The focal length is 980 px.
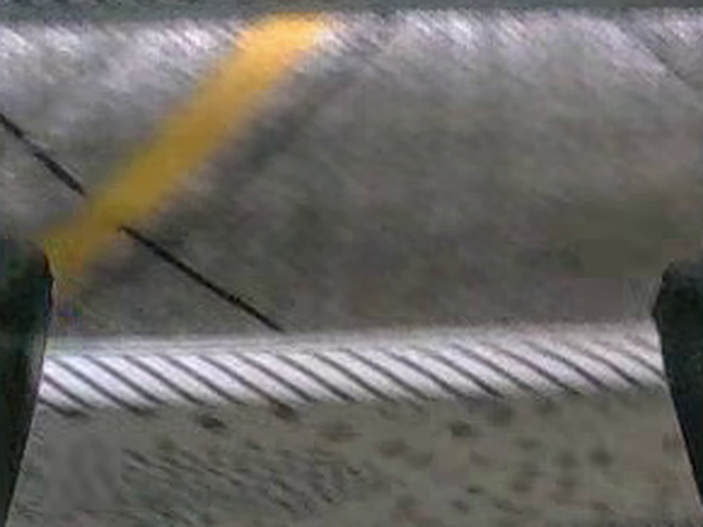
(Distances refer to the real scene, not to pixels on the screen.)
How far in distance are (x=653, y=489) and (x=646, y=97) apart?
0.130 m

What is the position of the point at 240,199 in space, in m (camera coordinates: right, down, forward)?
(-0.018, -0.010, 0.159)

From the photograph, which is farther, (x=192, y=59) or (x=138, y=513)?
(x=138, y=513)

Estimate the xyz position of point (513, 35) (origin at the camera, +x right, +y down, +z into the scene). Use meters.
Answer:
(0.025, -0.036, 0.155)

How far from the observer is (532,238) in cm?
17.1

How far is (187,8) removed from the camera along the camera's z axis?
14.9 cm

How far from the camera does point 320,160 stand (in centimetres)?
15.7

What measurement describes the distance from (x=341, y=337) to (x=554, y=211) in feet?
0.144

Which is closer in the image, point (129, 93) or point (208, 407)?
point (129, 93)

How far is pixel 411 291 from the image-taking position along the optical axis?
0.175 m

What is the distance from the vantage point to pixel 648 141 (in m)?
0.163

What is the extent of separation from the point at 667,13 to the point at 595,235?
0.125 ft

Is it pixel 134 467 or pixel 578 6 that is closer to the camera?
pixel 578 6

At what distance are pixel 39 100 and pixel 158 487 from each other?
114 millimetres

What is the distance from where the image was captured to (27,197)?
15.3cm

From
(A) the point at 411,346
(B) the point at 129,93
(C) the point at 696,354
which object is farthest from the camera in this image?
(A) the point at 411,346

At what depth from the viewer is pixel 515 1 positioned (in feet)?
0.510

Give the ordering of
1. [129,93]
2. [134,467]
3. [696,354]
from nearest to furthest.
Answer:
1. [696,354]
2. [129,93]
3. [134,467]

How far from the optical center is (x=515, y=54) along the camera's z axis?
155mm

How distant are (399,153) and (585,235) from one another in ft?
0.121

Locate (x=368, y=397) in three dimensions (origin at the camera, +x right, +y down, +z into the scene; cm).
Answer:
(0.3, 2.5, 18.3)

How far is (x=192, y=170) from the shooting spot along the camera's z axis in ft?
0.508

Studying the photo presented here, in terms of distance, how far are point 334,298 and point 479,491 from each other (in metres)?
0.102
